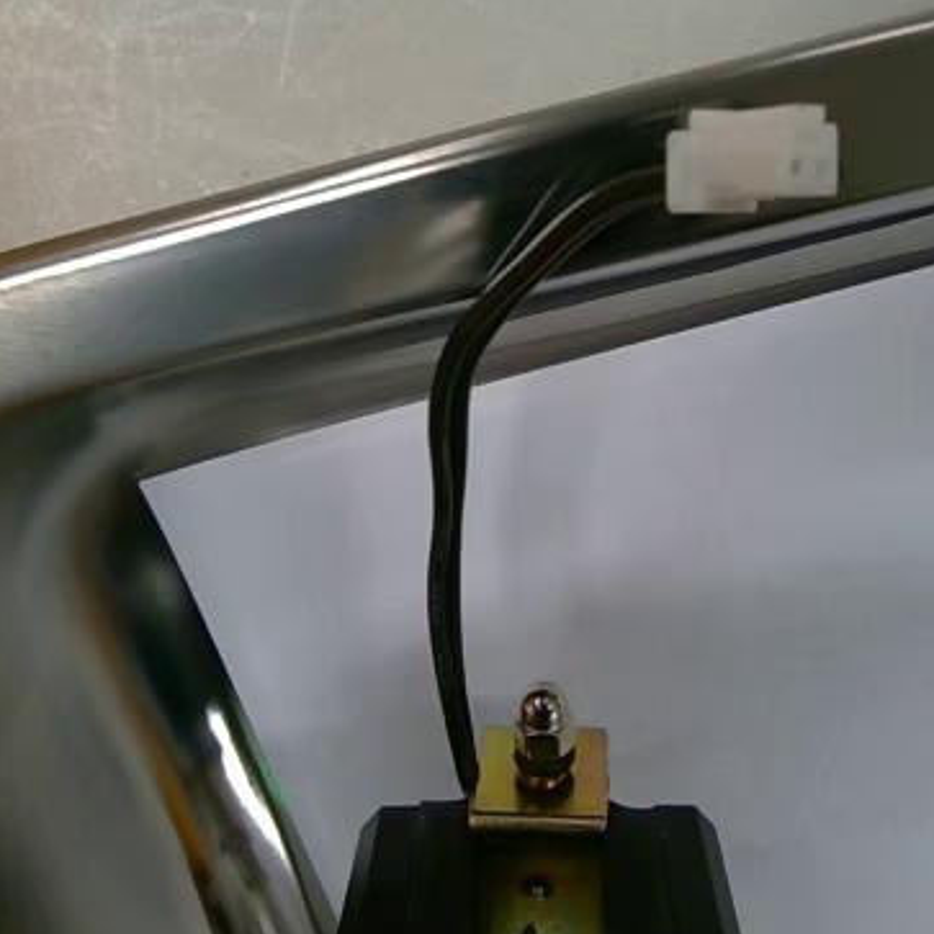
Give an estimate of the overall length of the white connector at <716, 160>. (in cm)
about 1.2 centimeters
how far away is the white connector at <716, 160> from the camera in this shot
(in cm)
about 7.2 centimeters
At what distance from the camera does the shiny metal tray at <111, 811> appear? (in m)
about 0.109 meters
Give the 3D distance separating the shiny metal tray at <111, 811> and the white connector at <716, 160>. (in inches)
about 3.7 inches
